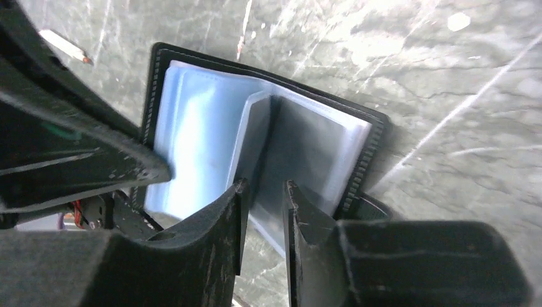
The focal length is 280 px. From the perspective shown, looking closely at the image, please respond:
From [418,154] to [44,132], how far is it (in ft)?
0.600

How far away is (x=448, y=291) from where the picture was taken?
0.029 m

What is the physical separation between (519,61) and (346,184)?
0.089 metres

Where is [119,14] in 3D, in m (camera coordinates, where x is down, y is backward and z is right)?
(-0.129, -0.257, -0.147)

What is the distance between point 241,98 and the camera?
0.478 ft

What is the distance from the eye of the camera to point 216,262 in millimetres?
79

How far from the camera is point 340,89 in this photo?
0.152 m

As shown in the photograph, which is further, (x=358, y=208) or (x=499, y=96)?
(x=358, y=208)

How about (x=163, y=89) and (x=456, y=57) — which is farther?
(x=163, y=89)

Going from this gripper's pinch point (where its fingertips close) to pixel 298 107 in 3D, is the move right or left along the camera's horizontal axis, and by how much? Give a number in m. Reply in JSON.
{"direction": "right", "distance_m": 0.019}

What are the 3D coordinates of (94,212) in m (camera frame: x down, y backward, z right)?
(0.071, -0.325, -0.214)

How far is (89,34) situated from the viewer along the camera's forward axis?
294mm

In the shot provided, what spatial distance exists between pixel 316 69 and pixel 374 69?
1.30 inches

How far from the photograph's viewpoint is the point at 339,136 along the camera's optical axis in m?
0.142

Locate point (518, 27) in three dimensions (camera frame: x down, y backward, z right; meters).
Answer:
(-0.049, -0.109, 0.096)

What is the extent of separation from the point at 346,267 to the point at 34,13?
0.505 meters

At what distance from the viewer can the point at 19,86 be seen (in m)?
0.120

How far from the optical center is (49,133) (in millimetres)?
134

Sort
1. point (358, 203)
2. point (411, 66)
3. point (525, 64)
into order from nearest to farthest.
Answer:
point (525, 64), point (411, 66), point (358, 203)

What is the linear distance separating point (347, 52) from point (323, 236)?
4.29 inches

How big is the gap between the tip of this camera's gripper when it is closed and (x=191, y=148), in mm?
45

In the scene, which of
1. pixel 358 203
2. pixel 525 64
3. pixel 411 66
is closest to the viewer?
pixel 525 64

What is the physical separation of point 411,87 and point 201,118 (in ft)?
0.347

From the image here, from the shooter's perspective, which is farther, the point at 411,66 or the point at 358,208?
the point at 358,208

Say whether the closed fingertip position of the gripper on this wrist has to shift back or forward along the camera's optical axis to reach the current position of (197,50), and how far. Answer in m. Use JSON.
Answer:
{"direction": "forward", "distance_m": 0.059}

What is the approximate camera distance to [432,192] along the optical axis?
0.135 metres

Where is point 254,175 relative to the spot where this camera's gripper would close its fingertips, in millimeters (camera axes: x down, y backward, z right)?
(-4, -26, -8)
